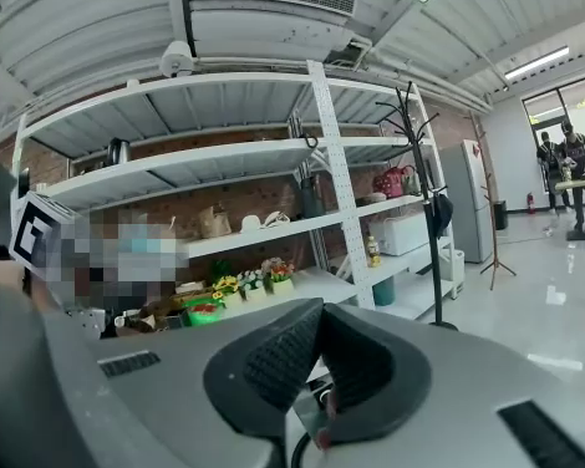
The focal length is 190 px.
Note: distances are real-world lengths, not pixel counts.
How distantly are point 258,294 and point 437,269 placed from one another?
43.97 inches

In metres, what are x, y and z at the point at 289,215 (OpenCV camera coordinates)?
(-0.028, -0.150, 1.580)

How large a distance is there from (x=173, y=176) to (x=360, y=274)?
1232 millimetres

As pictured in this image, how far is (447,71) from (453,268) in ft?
10.239

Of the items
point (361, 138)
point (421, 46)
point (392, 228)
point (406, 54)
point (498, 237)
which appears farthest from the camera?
point (498, 237)

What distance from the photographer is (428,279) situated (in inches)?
58.69

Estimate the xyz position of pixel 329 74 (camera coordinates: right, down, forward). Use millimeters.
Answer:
(323, -1670, 1533)

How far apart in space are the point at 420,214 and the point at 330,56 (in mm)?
1761

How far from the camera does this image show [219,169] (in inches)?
44.09

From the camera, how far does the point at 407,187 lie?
124.2 cm

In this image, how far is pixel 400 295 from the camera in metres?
1.429

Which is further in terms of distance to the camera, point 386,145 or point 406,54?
point 406,54

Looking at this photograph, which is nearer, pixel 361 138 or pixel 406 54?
pixel 361 138

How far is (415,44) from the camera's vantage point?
4.261ft

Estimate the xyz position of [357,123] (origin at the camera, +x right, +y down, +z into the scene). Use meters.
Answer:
(0.626, -1.101, 1.601)

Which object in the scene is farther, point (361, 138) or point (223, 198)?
point (223, 198)

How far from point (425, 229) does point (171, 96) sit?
1928 mm

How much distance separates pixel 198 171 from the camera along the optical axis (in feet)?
3.429

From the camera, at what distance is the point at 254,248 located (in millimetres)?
1522

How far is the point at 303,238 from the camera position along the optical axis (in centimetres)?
161.6

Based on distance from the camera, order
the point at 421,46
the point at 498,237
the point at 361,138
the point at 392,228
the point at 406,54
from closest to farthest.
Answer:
1. the point at 361,138
2. the point at 392,228
3. the point at 421,46
4. the point at 406,54
5. the point at 498,237

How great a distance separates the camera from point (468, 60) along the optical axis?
132.6 cm

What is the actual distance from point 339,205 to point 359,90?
2.780 feet
